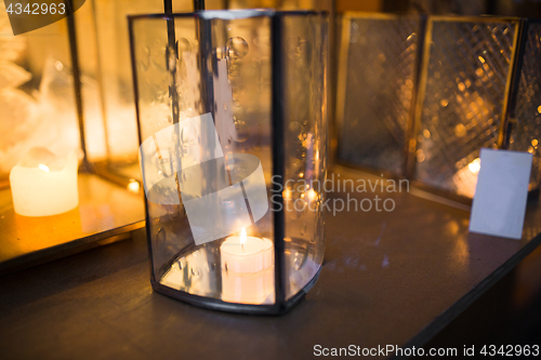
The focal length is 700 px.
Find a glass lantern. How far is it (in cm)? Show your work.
Position in the image: (232, 152)
Endpoints: (227, 12), (240, 310)
Span in pixels = sqrt((240 - 227)^2 + (310 - 12)^2) = 298 px
True span: about 22.4 cm
Depth = focal length * true span / span in pixels = 700 * 22.4 / 298 = 52.6 cm
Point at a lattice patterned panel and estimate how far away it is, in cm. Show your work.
Position in the image: (461, 98)
Endpoints: (444, 187), (480, 18)
Span in pixels = sqrt((480 - 444)^2 + (187 - 18)^2) = 173 px
True span: about 17.6 cm
Depth = focal length * true span / span in pixels = 700 * 17.6 / 173 = 71.2 cm
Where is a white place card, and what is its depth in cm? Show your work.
Position in the image: (501, 194)
Endpoints: (493, 235), (507, 150)
Span in pixels = sqrt((507 - 493)^2 + (235 - 150)^2) = 86 px
True span: about 7.9 cm
Depth = focal length * true span / span in pixels = 700 * 7.9 / 86 = 64.3 cm
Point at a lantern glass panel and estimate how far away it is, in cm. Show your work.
Position in the image: (377, 89)
Endpoints: (370, 169), (382, 14)
Span in pixels = sqrt((382 - 370)^2 + (169 - 14)^2) = 155 px
True span: about 17.9 cm
Depth = focal length * true span / span in pixels = 700 * 17.9 / 155 = 80.8 cm
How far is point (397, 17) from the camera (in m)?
0.758
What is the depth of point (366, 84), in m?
0.817
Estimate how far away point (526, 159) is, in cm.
64.5
